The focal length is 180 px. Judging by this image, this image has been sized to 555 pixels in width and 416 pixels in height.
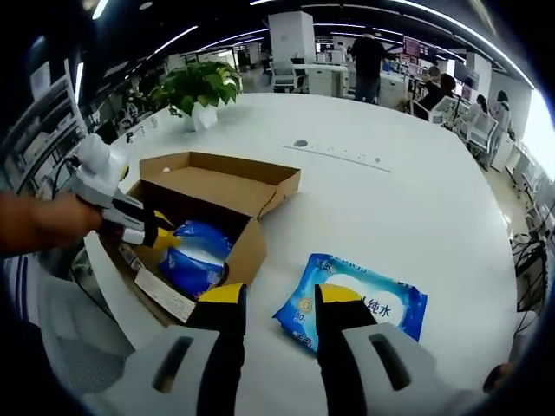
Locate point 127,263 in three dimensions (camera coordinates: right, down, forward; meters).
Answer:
(-0.277, 0.107, 0.237)

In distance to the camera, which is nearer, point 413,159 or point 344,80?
point 413,159

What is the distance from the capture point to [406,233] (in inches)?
10.24

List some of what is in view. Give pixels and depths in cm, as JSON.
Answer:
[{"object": "leafy potted plant", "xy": [198, 87], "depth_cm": 51.3}, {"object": "flat blue wipes packet", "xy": [394, 310], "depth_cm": 15.7}]

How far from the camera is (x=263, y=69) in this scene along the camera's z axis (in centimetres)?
441.2

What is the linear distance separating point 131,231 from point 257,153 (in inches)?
14.41

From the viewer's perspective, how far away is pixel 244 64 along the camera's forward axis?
4.57m

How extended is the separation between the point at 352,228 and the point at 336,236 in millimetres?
32

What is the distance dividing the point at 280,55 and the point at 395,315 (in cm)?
599.1

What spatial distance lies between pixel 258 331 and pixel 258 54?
6417 millimetres

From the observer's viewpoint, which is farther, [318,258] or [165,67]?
[165,67]

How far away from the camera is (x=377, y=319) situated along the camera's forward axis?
15.5 centimetres

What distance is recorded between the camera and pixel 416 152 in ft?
1.41

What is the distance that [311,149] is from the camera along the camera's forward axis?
0.46m

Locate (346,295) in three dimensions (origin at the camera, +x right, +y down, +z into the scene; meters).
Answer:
(0.035, 0.046, 0.081)

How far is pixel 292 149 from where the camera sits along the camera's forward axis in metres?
0.47

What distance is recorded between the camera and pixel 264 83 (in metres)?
3.77

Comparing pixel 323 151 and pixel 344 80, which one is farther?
pixel 344 80
